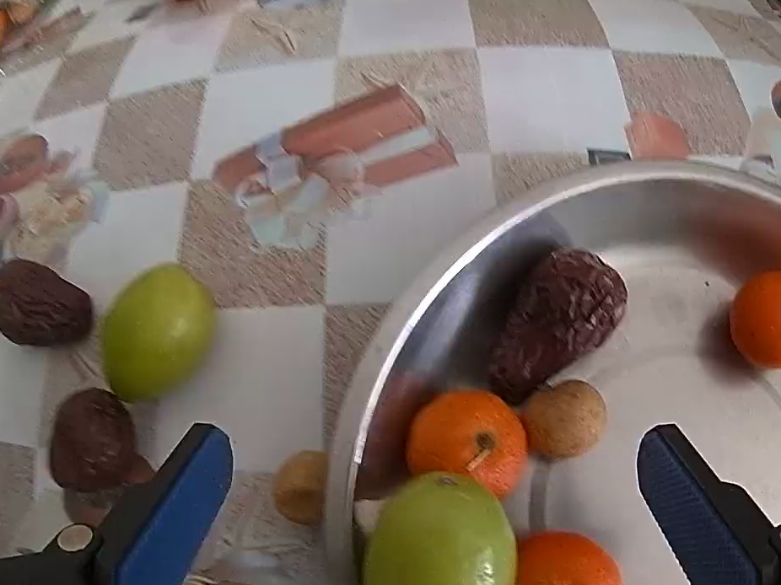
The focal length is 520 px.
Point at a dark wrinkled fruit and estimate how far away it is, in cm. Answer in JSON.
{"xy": [559, 317], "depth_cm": 15.4}
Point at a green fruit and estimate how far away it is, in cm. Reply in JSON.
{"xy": [156, 330], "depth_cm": 15.2}
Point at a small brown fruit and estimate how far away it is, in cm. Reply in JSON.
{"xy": [298, 486], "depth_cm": 14.2}
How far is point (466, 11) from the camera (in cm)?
23.8
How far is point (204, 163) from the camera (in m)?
0.210
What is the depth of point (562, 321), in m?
0.153
